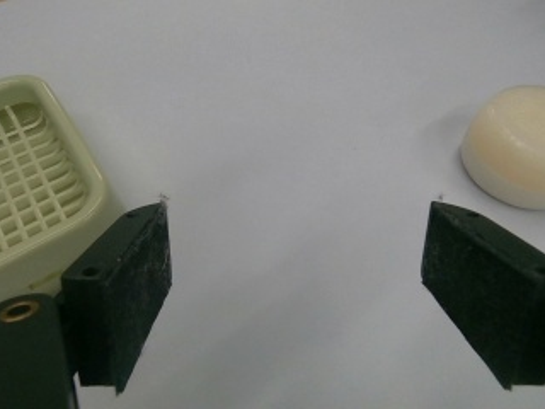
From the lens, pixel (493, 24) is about 30.4 cm away.
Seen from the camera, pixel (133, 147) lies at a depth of 21.7 cm.
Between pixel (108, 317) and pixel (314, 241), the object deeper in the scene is pixel (314, 241).
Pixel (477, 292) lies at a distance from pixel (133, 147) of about 19.3 cm.
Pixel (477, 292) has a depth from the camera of 8.1 cm.
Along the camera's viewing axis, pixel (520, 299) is 7.0 cm out.
